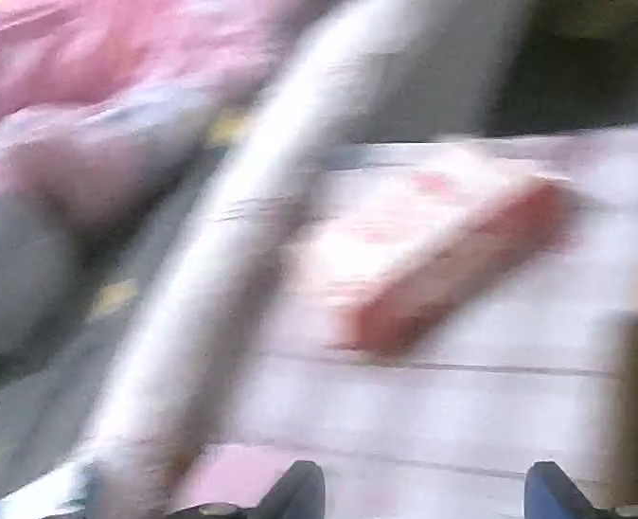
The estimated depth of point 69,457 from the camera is 505mm.
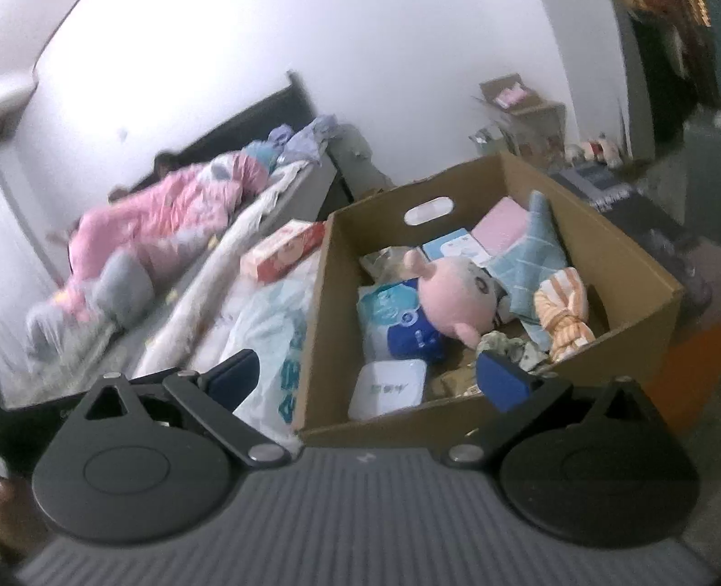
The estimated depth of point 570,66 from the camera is 1047mm.
